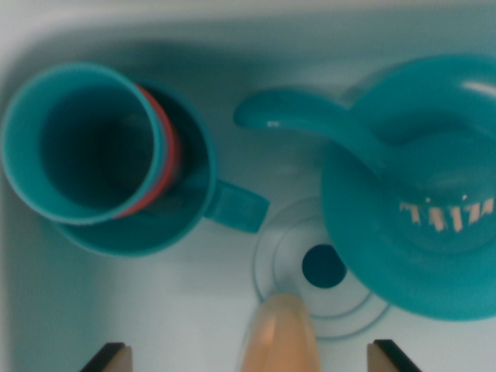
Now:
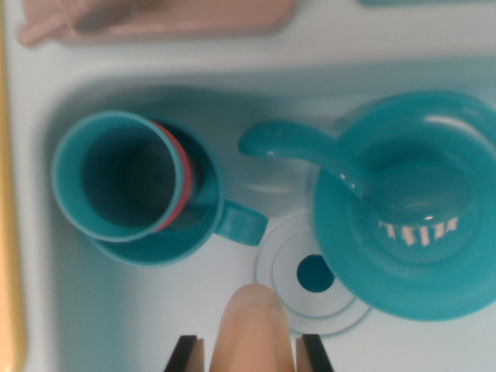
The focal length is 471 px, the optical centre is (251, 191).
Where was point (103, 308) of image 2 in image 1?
[76, 306]
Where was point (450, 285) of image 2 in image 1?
[483, 279]
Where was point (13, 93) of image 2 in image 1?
out of view
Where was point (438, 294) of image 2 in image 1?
[468, 289]
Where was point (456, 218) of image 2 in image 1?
[492, 199]
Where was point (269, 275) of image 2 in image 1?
[270, 268]
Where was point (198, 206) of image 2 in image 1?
[188, 188]
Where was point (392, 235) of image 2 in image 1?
[417, 219]
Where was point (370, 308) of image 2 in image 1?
[388, 305]
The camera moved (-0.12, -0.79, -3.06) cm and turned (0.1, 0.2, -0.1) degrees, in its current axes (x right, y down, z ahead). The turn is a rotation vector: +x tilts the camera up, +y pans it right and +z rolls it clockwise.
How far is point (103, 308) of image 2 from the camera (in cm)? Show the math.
Match in image 1: (76, 306)
Lens distortion: small
Corrected for the turn = (76, 306) rotated by (-0.1, -0.2, 0.1) degrees = (74, 307)
Shift in x = 74 - 103 = -29 px
Pixels from centre = 74 - 251 = -177 px
Depth = (focal length · move right - pixels from centre · move ahead) / shift = (471 · (-0.12) - (-177) · (-3.06)) / (-29) = (-56.52 - 541.62) / (-29) = -598.14 / (-29) = 20.6 cm
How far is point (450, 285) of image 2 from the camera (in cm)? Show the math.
Match in image 1: (483, 279)
Lens distortion: small
Corrected for the turn = (483, 279) rotated by (-0.1, -0.2, 0.1) degrees = (481, 280)
Shift in x = 481 - 450 = 31 px
Pixels from centre = 481 - 251 = 230 px
Depth = (focal length · move right - pixels from centre · move ahead) / shift = (471 · (-0.12) - 230 · (-3.06)) / 31 = (-56.52 - (-703.8)) / 31 = 647.28 / 31 = 20.9 cm
